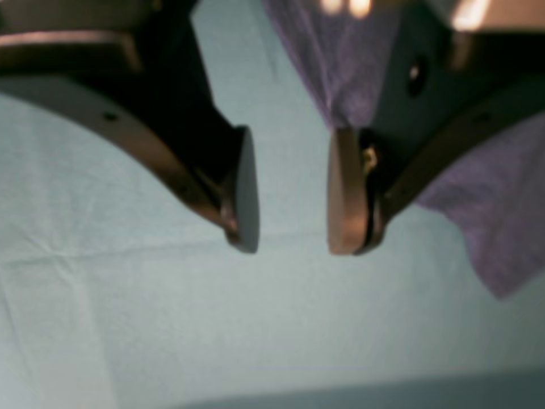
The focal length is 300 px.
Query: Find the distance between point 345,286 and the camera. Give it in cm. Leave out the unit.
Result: 24.4
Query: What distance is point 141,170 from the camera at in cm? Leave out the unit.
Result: 22.6
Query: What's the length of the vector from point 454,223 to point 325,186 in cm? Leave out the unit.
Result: 10.5
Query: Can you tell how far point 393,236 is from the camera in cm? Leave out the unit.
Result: 23.3
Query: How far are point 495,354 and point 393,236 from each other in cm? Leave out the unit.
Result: 14.3
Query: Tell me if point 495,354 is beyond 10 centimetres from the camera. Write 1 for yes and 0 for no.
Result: 1
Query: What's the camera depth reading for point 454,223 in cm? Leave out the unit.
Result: 22.9
